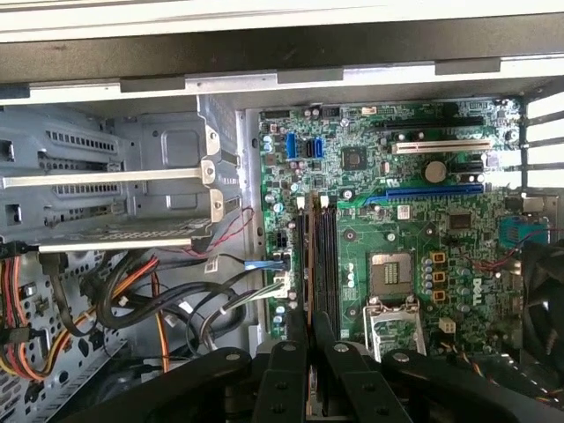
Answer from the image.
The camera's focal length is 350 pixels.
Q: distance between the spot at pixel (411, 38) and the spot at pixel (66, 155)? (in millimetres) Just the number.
234

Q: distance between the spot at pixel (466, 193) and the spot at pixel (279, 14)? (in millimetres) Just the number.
242

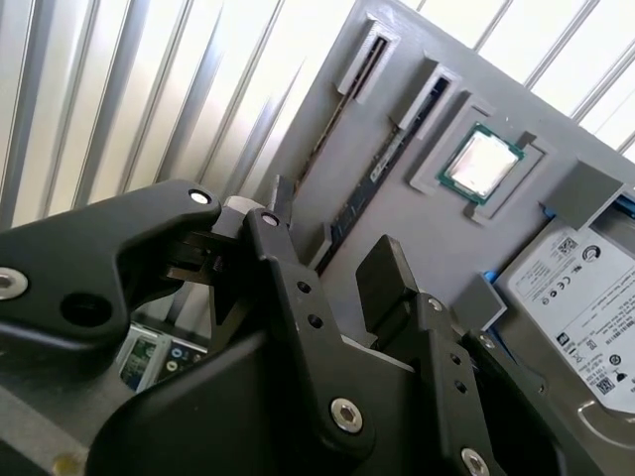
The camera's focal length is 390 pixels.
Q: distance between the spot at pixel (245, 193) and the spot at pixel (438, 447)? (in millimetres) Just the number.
198

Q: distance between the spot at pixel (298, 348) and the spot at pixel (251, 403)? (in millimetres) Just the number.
12

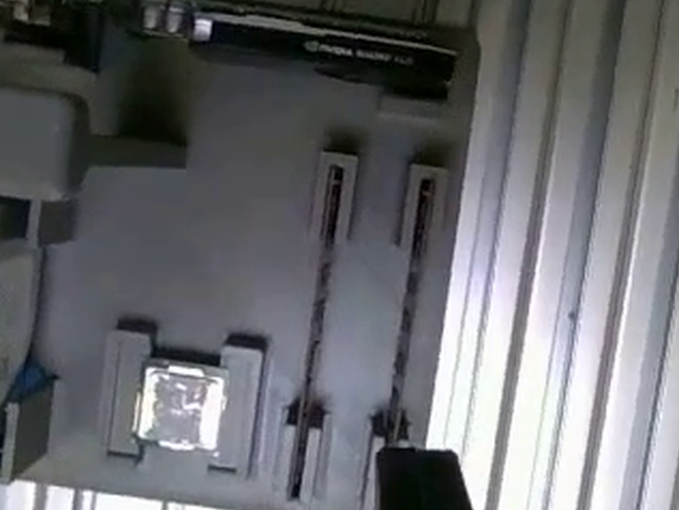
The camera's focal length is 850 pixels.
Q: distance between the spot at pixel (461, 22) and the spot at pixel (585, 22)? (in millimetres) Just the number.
52

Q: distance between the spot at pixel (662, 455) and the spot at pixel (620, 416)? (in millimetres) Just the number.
26

